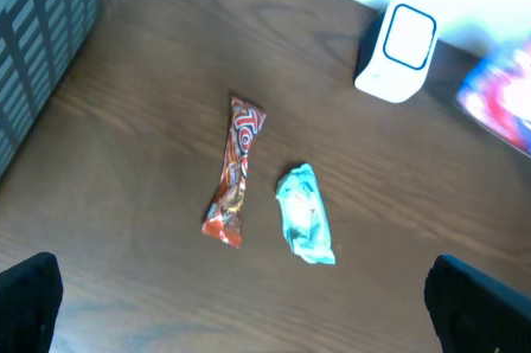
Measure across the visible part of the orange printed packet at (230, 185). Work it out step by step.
Physical size ≈ 17.2 cm
Edge pixels: (221, 239), (246, 103)
Size in the image = √((246 - 221)² + (239 - 103)²) = 138 px
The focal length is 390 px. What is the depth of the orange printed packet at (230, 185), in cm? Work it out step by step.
Depth = focal length · physical size / size in the image = 390 · 17.2 / 138 = 48.6 cm
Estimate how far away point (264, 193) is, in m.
0.49
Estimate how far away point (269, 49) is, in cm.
56.7
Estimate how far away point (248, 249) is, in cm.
46.6
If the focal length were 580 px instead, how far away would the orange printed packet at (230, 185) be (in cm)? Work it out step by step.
Depth = focal length · physical size / size in the image = 580 · 17.2 / 138 = 72.3 cm
